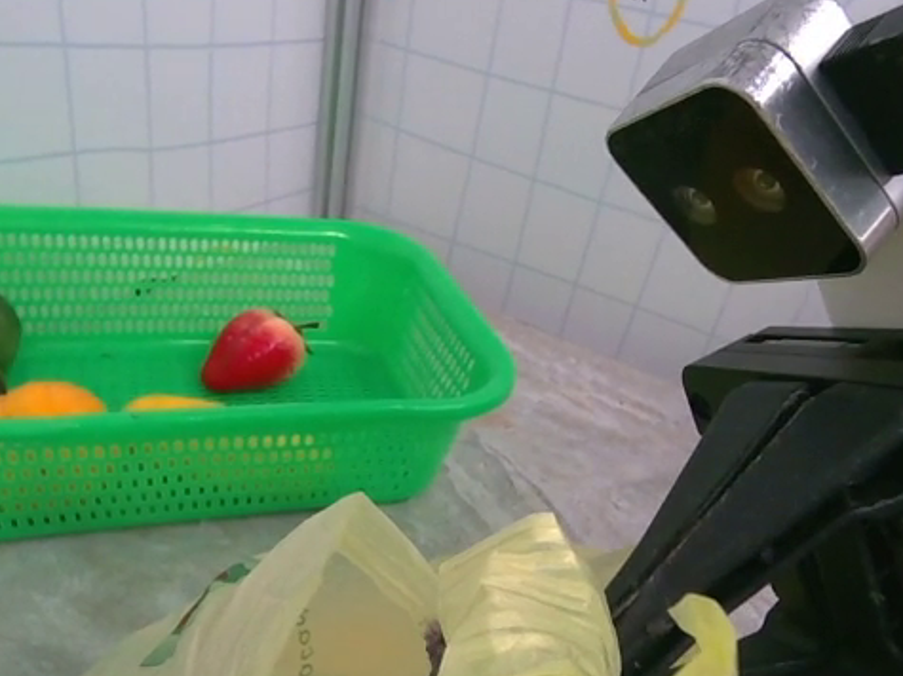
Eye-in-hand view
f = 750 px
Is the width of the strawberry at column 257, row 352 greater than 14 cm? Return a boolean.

false

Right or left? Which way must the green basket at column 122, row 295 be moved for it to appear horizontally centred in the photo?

right

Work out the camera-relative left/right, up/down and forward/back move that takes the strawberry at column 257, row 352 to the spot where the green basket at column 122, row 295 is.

10.7 cm left; 4.5 cm up; 2.8 cm forward

